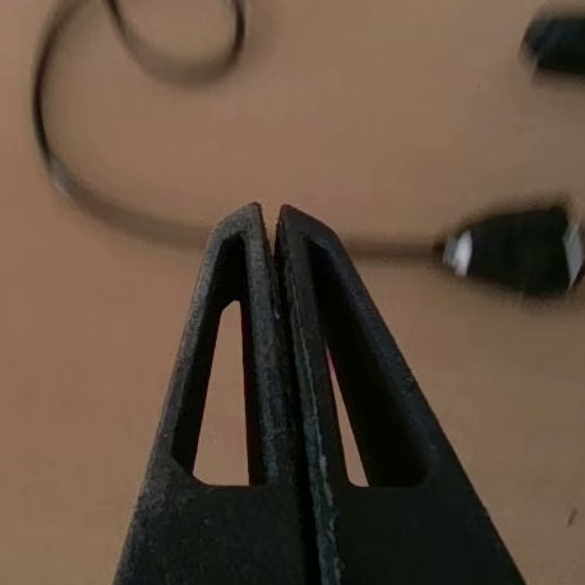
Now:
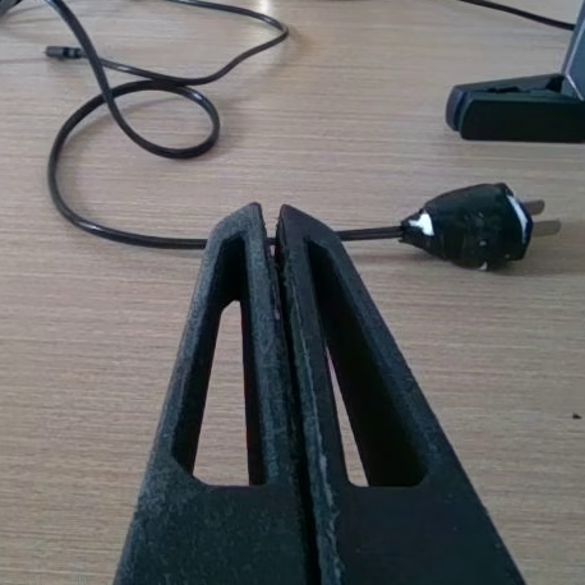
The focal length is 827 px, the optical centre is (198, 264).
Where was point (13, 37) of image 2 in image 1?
out of view
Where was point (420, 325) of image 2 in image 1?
[433, 368]
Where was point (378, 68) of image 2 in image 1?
out of view
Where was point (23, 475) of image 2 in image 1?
out of view
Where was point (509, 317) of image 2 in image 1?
[533, 366]
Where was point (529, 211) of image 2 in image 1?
out of view
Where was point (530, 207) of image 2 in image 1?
out of view
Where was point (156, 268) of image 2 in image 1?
[148, 258]
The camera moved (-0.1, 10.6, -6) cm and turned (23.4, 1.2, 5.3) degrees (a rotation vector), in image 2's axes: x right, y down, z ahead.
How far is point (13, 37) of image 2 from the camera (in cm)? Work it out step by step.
In image 1: out of view, so can't triangulate
Depth by eye ≈ 45.7 cm
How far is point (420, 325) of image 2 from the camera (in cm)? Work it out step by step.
In image 1: (433, 368)
Lens distortion: small
Without the rotation = (433, 368) rotated by (-23.4, -1.2, -5.3) degrees = (474, 723)
Parallax in y = 723 − 325 = 398 px
Pixels from centre = 723 − 264 = 459 px
Depth = (focal length × move down − pixels from centre × move ahead) ÷ parallax = (827 × 10.6 − 459 × (-6)) ÷ 398 = (8766.2 − (-2754)) ÷ 398 = 11520.2 ÷ 398 = 28.9 cm
